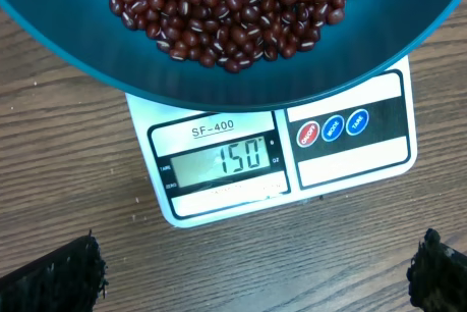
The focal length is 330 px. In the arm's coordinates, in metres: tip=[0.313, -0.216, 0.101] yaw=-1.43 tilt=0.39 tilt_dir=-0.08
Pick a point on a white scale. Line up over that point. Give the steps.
White scale: at (237, 163)
Going straight down, the gripper lands at: (248, 186)
Offset right in the image ≈ -0.006 m
Offset up in the image ≈ 0.013 m
Image right, in the arm's axes = (cos(yaw), sin(yaw)) = (cos(-1.43), sin(-1.43)) = (0.140, -0.990)
Image up, in the arm's axes = (-sin(yaw), cos(yaw)) = (0.990, 0.140)
Move = offset right · image right + offset up · image up = -0.006 · (0.140, -0.990) + 0.013 · (0.990, 0.140) = (0.012, 0.008) m
Target = tip + move = (0.313, -0.216) + (0.012, 0.008) = (0.325, -0.208) m
Length of the move = √(0.012² + 0.008²) = 0.014 m
Lined up before the move (within 0.02 m)? 0.014 < 0.02, so yes
